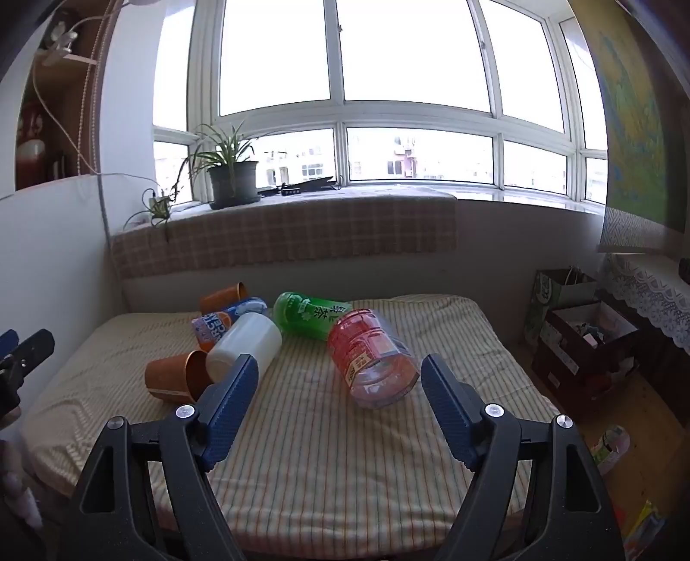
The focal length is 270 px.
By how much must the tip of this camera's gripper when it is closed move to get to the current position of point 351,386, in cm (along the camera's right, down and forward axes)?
(1.0, 6.1, 12.1)

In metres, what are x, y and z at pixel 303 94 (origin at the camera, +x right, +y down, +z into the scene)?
(-0.180, -0.954, 1.059)

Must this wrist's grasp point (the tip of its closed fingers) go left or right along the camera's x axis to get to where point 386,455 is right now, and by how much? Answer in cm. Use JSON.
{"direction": "right", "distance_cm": 4.3}

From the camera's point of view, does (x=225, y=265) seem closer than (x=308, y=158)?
Yes

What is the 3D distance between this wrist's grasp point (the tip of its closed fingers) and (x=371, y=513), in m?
0.154

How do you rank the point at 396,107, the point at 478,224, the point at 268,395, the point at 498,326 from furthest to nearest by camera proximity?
1. the point at 396,107
2. the point at 498,326
3. the point at 478,224
4. the point at 268,395

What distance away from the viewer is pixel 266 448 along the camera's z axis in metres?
0.228

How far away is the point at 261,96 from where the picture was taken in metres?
1.049

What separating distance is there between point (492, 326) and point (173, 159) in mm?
1417

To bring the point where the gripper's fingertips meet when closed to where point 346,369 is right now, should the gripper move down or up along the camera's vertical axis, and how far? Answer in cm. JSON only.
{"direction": "down", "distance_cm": 4.8}

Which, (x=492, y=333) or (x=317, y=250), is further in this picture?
(x=317, y=250)

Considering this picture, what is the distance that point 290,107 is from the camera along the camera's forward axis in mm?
1070

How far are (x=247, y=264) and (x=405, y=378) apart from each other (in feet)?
1.473

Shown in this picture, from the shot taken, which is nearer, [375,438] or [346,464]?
[346,464]

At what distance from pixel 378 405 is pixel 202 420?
240mm

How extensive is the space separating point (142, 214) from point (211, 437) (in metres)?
0.919

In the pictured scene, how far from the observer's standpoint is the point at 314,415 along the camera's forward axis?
270mm

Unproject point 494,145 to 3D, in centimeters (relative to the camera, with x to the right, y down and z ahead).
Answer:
(86.0, -79.1, 114.5)

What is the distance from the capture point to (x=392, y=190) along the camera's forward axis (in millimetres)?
656

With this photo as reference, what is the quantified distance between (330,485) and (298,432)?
0.073m

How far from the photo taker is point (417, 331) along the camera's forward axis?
15.61 inches

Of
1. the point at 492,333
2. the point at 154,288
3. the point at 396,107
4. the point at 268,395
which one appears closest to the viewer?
the point at 268,395

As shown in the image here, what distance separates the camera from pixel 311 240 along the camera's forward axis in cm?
57.1

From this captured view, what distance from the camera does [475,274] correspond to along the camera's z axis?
2.014 ft

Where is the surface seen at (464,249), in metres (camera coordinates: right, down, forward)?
(0.298, -0.091, 0.586)

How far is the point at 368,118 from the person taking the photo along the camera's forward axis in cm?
109.4

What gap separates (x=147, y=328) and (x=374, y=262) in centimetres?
52.6
